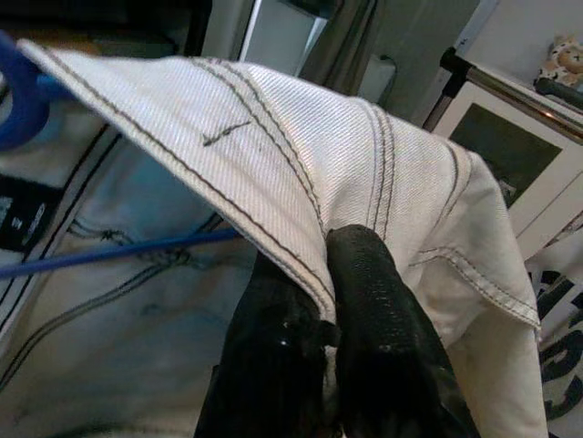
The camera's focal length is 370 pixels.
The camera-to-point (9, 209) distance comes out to 89 millimetres.
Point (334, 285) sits 67 millimetres from the camera.
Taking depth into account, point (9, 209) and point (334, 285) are 80 millimetres apart.
